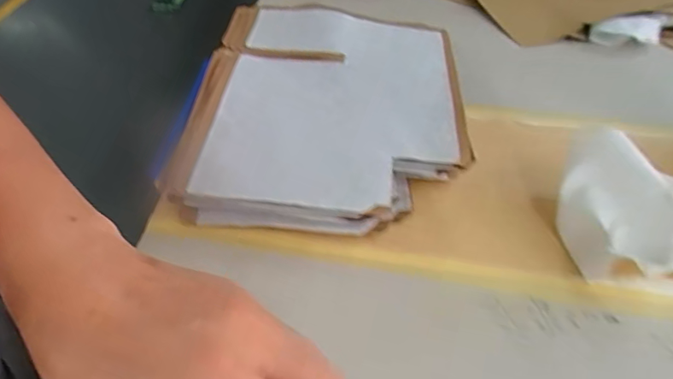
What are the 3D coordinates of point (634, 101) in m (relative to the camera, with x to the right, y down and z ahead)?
(0.284, -0.085, 0.500)

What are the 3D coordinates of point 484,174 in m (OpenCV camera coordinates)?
(0.112, -0.012, 0.387)

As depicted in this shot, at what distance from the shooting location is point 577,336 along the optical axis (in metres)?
0.297

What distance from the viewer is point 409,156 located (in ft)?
1.145

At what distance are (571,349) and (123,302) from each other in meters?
0.242

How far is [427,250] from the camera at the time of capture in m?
0.330

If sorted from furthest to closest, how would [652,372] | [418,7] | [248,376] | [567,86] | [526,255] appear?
[418,7] > [567,86] > [526,255] > [652,372] > [248,376]

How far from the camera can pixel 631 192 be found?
0.332 meters

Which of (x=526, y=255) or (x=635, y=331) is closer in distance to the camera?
(x=635, y=331)

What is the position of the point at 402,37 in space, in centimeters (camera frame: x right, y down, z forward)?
(6.1, -14.2, 46.0)

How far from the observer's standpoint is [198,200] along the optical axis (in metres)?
0.324

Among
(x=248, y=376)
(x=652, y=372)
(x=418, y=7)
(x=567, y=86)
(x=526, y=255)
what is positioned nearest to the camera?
(x=248, y=376)

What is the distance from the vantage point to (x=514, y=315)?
0.997 ft

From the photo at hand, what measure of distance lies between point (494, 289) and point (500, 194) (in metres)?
0.084

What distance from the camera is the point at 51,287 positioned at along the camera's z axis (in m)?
0.175

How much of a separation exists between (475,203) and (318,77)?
16.1 centimetres

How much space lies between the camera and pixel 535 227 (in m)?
0.351

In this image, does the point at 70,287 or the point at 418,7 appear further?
the point at 418,7

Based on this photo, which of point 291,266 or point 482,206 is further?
point 482,206

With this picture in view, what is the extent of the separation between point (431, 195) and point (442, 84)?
102mm

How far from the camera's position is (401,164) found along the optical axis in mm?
353

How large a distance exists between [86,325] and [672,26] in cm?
60.4

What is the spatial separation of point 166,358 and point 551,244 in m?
0.267
